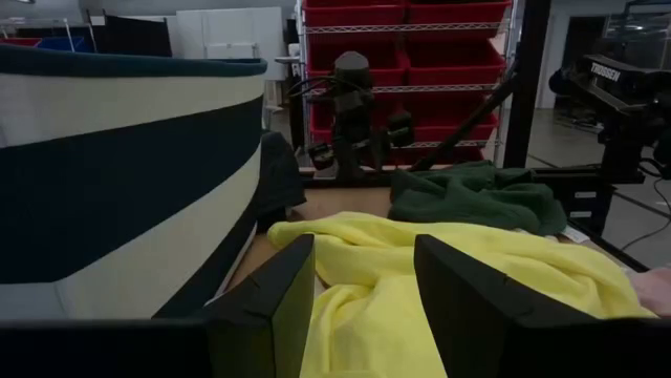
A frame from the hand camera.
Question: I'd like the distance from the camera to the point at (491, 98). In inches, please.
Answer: Somewhere near 27.6 inches.

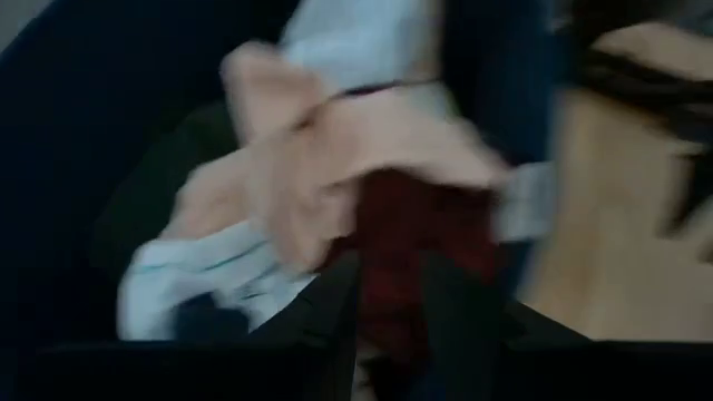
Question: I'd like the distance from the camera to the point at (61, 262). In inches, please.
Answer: Somewhere near 10.1 inches.

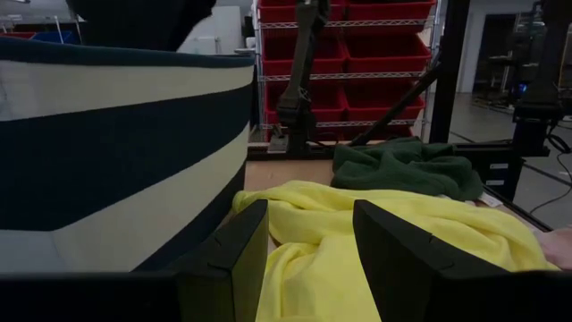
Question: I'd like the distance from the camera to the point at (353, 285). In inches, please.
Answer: Somewhere near 9.0 inches.

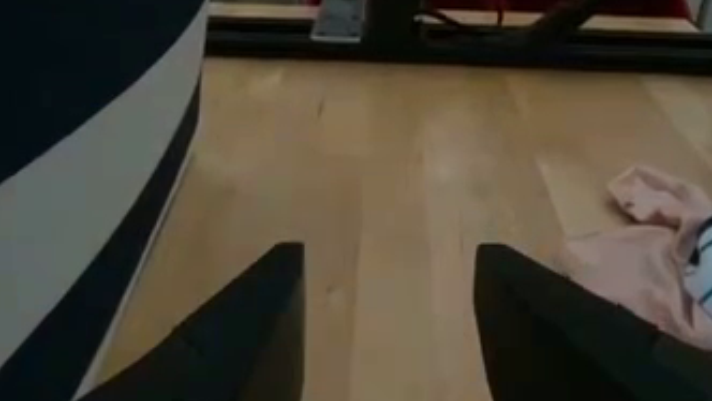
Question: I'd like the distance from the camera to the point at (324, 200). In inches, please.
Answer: Somewhere near 18.6 inches.

